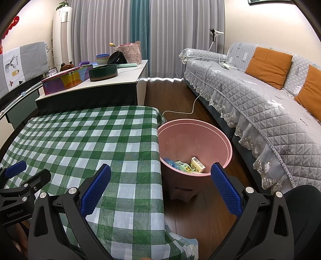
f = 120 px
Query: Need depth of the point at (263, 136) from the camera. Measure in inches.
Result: 15.2 in.
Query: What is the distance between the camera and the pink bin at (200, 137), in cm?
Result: 47.3 cm.
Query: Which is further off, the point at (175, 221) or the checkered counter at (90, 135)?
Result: The point at (175, 221).
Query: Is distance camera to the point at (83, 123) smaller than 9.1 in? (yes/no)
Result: No.
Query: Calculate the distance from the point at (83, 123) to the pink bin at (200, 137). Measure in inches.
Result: 17.6 in.
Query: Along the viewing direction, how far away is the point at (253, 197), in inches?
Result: 2.2 in.
